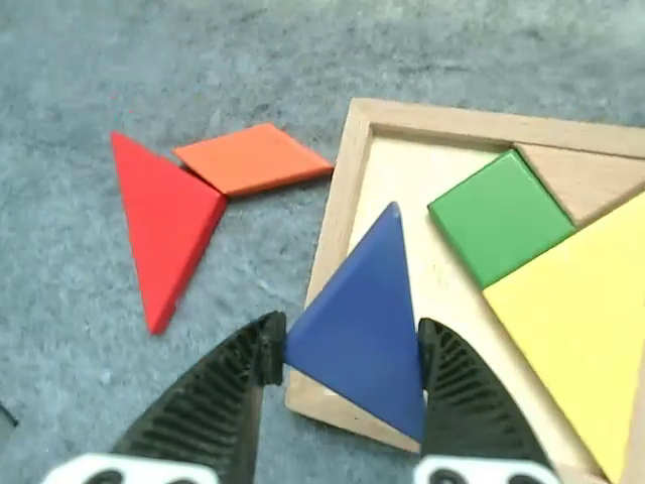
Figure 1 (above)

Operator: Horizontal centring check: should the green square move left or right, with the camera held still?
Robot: left
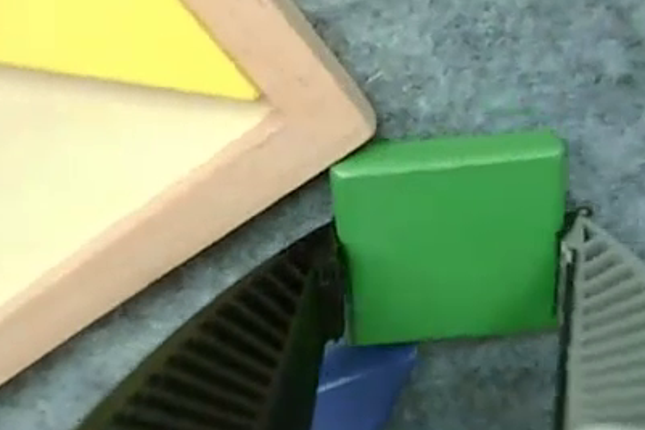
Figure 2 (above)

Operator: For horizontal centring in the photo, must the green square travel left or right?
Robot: left
